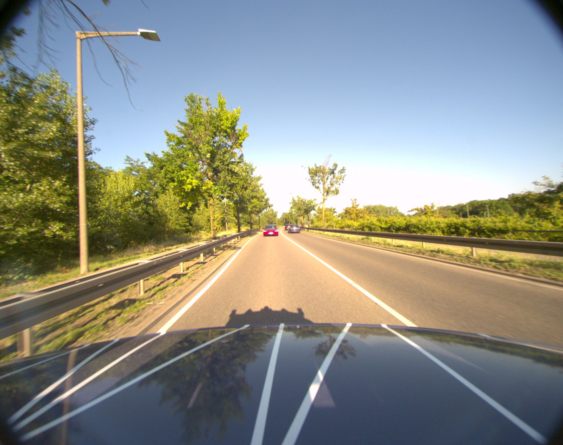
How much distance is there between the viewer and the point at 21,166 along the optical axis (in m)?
6.53

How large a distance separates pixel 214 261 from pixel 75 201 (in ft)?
20.9

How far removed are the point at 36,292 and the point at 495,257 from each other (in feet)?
46.0

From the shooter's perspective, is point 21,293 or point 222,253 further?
point 222,253

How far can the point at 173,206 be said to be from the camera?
2068 centimetres

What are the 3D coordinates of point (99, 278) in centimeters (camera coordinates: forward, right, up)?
(685, -633, -184)

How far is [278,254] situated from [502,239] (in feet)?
34.2

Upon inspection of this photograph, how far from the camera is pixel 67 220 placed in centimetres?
846

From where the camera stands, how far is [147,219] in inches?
679

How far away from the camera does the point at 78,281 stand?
21.6 feet

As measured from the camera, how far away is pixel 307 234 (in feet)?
88.2

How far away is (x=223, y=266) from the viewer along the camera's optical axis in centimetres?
792

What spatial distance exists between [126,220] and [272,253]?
486 inches

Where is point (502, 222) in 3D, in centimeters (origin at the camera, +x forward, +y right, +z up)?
(940, 1047, 10)

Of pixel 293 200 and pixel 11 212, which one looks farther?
pixel 293 200

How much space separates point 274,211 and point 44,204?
64.8 metres

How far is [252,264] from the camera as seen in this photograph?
8138 millimetres

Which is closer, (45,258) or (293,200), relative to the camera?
(45,258)

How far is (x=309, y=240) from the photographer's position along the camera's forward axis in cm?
1808

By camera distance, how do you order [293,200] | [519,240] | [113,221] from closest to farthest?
[519,240]
[113,221]
[293,200]

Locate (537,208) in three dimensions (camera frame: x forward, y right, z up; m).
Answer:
(8.27, 10.65, 0.69)

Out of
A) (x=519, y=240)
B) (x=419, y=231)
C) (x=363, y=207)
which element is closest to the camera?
(x=519, y=240)

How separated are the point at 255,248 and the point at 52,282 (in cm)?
886
